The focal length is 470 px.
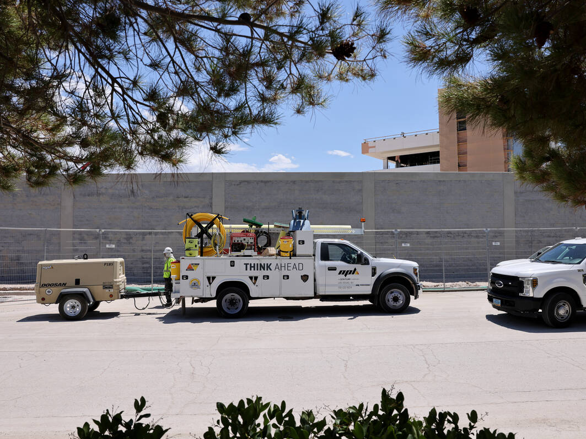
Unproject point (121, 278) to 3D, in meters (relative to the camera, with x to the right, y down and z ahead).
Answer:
(-4.62, 1.61, 12.62)

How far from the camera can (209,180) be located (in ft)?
68.6

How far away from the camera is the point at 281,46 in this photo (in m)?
5.26

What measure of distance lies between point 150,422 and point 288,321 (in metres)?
6.84

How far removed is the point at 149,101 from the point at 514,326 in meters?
9.15

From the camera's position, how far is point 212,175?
20.9m

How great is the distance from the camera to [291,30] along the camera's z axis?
4.90 meters

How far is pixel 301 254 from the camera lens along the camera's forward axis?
12474mm

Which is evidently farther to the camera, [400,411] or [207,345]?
[207,345]

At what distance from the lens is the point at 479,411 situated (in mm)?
5362

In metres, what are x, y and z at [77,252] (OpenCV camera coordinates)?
(-9.00, 1.38, 19.59)

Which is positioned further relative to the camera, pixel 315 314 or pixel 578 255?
pixel 315 314

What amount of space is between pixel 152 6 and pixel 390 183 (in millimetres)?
17349

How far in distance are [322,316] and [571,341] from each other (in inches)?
230

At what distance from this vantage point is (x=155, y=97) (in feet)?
18.5

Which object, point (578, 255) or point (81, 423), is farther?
point (578, 255)

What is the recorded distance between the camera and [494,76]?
4.02 m

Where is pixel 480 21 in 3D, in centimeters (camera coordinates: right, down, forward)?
(156, -165, 385)

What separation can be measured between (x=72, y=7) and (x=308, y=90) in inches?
108

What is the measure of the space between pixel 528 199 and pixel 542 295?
13423mm

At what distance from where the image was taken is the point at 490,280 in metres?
11.4

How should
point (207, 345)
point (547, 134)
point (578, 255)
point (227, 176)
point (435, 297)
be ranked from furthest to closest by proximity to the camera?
point (227, 176) → point (435, 297) → point (578, 255) → point (207, 345) → point (547, 134)

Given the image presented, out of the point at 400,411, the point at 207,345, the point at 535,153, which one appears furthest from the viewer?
the point at 207,345
